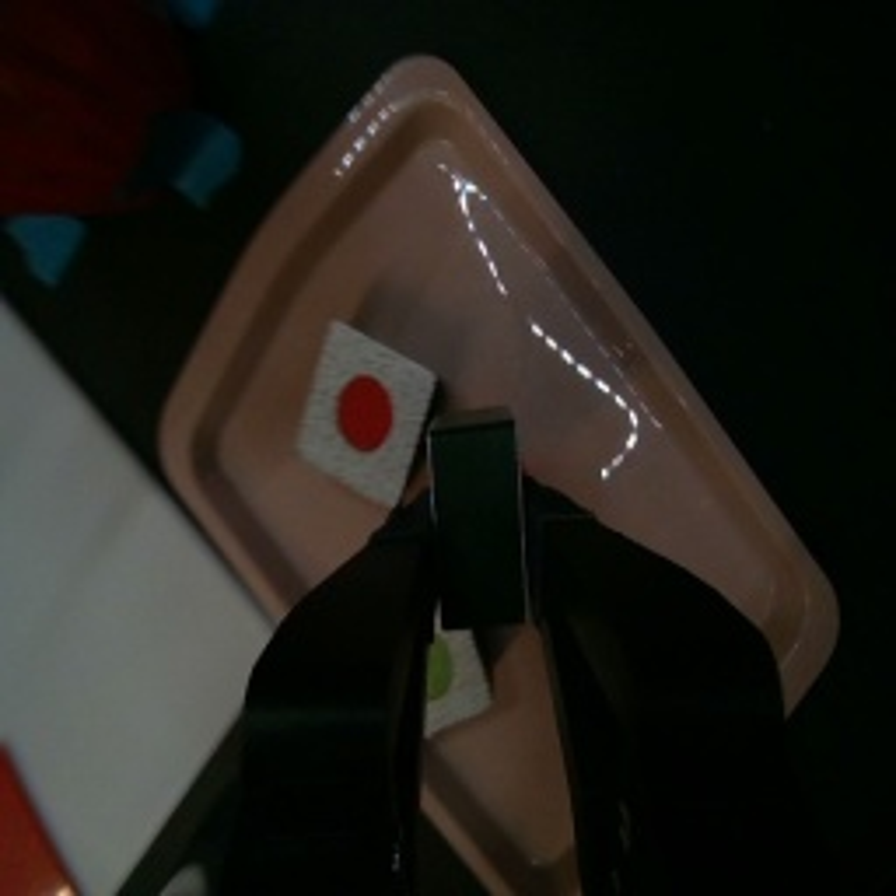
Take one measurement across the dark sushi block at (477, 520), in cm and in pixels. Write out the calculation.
Physical span: about 1.8 cm
Edges: (437, 524), (524, 517)
Span in pixels = sqrt((524 - 437)^2 + (524 - 517)^2) = 87 px
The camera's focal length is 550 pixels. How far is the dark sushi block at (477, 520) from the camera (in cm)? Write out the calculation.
Depth = focal length * physical span / span in pixels = 550 * 1.8 / 87 = 11.4 cm
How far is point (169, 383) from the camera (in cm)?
20.2
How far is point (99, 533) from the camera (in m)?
0.21
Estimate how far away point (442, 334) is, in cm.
19.4
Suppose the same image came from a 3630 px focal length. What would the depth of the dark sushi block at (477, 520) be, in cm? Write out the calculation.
Depth = focal length * physical span / span in pixels = 3630 * 1.8 / 87 = 75.1 cm
